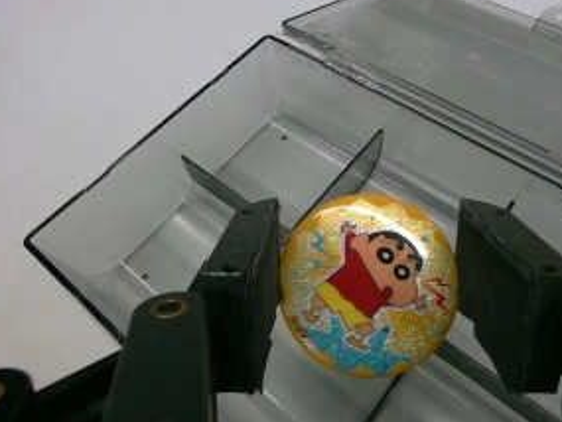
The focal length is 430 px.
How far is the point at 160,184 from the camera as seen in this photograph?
18.2cm

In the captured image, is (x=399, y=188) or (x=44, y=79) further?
(x=44, y=79)

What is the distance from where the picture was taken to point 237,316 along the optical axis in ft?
0.228

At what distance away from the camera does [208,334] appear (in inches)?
2.51

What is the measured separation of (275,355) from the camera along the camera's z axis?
160 mm

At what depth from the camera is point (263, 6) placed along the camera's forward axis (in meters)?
0.264

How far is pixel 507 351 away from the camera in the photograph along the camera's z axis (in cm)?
6.9

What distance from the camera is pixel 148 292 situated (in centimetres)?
18.1

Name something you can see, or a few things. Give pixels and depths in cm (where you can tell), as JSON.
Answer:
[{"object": "open smoky-clear plastic box", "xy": [158, 154]}, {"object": "round yellow badge", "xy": [367, 288], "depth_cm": 8.5}]

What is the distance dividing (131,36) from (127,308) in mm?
171

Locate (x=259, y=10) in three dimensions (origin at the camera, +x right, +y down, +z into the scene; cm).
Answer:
(-1.3, -12.2, 26.2)

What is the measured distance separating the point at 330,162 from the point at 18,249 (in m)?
0.144

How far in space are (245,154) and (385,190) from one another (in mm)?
69

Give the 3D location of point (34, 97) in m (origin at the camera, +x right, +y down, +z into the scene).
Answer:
(-0.135, -0.063, 0.252)

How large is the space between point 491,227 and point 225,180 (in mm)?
141

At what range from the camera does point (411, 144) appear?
169 mm

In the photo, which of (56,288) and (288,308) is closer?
(288,308)
